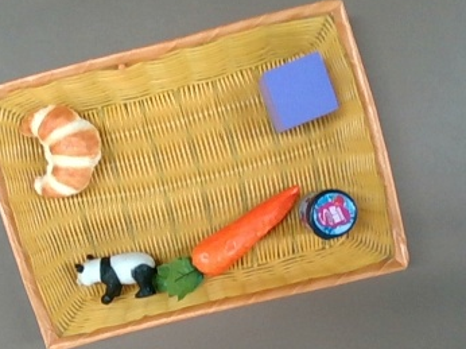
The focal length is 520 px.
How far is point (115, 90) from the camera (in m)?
0.574
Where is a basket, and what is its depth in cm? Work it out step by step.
Location: (194, 152)
Edge pixels: (5, 224), (380, 130)
Apparent size = sqrt((380 - 5)^2 + (224 - 130)^2) = 387 px
Actual size ≈ 40.2 cm
Depth = focal length * actual size / apparent size = 520 * 40.2 / 387 = 54.0 cm
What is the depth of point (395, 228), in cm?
53.8
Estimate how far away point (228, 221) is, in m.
0.600
